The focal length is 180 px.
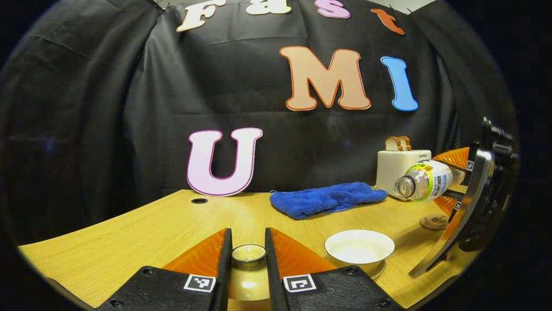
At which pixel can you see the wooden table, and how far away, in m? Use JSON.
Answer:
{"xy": [126, 243], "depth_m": 0.188}

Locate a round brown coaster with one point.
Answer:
(432, 222)

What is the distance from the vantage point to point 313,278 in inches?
2.64

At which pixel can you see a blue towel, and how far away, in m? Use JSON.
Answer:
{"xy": [325, 199], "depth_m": 0.436}

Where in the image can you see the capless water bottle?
(422, 181)

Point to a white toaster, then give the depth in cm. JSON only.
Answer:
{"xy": [399, 163], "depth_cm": 45.8}

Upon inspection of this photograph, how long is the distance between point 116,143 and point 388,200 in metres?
0.927

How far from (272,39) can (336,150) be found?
607 mm

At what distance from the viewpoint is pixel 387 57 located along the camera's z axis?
2.018 ft

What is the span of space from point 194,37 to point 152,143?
625mm

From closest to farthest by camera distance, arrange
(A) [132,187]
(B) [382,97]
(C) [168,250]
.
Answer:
1. (C) [168,250]
2. (A) [132,187]
3. (B) [382,97]

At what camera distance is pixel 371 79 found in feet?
2.123

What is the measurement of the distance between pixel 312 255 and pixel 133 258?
248 millimetres

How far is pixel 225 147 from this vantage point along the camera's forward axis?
2.230 ft

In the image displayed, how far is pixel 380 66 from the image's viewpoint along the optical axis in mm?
637

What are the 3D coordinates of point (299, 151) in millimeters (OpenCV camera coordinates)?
(90, -16, 679)

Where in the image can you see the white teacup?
(359, 246)

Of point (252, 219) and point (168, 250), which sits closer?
point (168, 250)

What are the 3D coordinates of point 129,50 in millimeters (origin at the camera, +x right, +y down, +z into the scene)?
(-595, -511, 446)

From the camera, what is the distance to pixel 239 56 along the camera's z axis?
65.4cm

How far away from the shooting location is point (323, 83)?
2.138ft

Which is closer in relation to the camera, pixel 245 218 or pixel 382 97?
pixel 245 218

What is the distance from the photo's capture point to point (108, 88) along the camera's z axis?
0.392 metres
